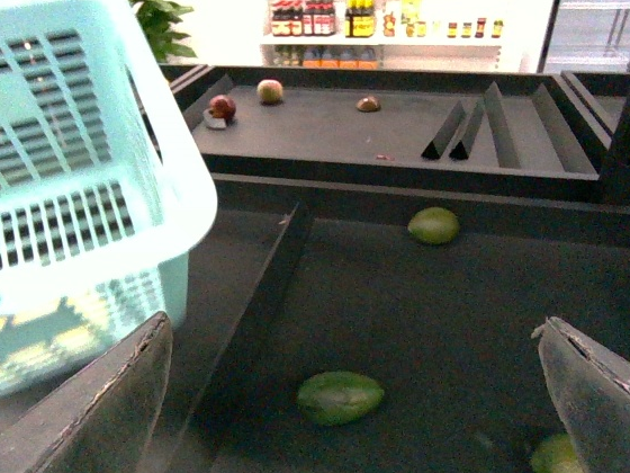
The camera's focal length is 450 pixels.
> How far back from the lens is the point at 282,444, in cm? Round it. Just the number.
52
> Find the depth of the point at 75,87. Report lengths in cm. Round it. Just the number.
40
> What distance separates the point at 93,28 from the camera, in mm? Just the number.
366
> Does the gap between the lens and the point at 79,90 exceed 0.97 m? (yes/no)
no
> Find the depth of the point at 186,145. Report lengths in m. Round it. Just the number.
0.26
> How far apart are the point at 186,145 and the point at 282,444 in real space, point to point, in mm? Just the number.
388
